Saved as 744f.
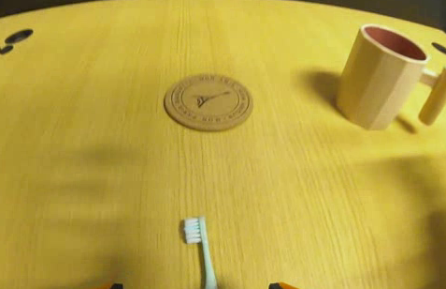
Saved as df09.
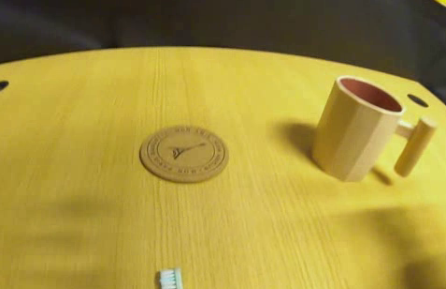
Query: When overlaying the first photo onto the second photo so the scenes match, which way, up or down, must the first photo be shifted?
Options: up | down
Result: down
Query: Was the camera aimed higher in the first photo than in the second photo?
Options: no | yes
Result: no
